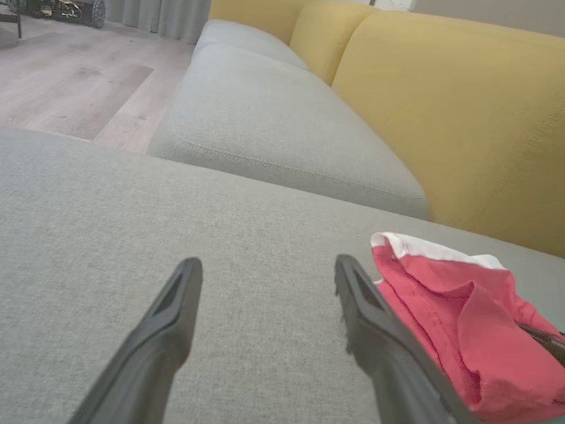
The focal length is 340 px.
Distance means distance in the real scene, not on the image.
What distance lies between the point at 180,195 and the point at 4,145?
19.3cm

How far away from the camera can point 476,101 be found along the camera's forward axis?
2.363ft

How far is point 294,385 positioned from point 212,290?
86 mm

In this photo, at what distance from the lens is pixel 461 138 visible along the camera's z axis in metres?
0.732

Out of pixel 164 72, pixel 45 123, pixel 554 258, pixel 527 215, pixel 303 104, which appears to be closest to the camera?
pixel 554 258

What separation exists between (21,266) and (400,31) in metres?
1.200

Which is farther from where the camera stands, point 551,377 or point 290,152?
point 290,152

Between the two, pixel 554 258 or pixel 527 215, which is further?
pixel 527 215

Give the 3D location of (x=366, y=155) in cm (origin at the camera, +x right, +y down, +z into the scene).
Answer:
(17.3, -11.7, 72.8)

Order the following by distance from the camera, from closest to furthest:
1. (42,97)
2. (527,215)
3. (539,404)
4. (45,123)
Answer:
(539,404) → (527,215) → (45,123) → (42,97)

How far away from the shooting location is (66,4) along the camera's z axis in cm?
253.9

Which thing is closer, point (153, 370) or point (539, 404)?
point (153, 370)

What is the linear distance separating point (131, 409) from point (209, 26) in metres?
2.460

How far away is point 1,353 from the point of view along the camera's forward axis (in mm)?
162

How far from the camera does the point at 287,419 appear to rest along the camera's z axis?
0.180 metres

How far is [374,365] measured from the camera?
3.07 inches

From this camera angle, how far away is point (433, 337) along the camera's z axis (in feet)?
0.714

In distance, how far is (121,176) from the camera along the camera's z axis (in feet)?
1.127

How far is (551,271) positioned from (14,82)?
6.024ft

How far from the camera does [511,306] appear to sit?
277 mm

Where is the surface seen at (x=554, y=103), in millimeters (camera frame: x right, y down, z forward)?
(450, -180, 583)

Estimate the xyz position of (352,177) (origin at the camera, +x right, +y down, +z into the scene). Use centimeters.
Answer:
(12.9, -6.3, 64.8)

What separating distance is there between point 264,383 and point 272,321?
0.046 metres
